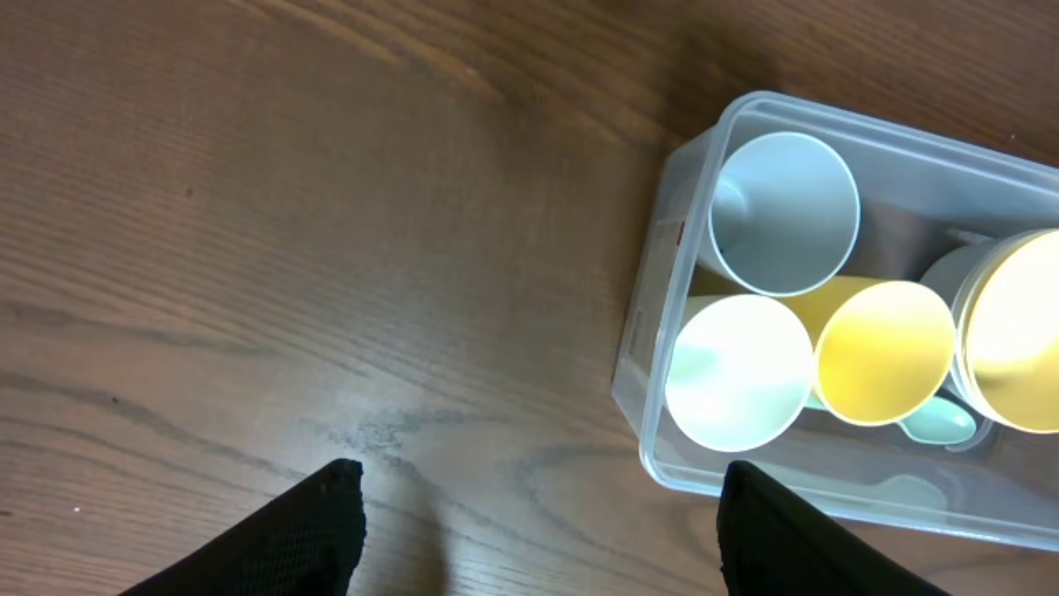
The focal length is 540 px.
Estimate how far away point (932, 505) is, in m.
0.312
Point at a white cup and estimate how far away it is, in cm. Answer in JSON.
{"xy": [740, 378], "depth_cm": 26.3}
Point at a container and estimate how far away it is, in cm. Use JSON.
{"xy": [953, 196], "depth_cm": 30.7}
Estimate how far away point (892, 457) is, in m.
0.378
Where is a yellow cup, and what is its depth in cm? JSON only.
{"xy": [877, 322], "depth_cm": 27.7}
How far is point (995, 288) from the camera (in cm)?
30.2
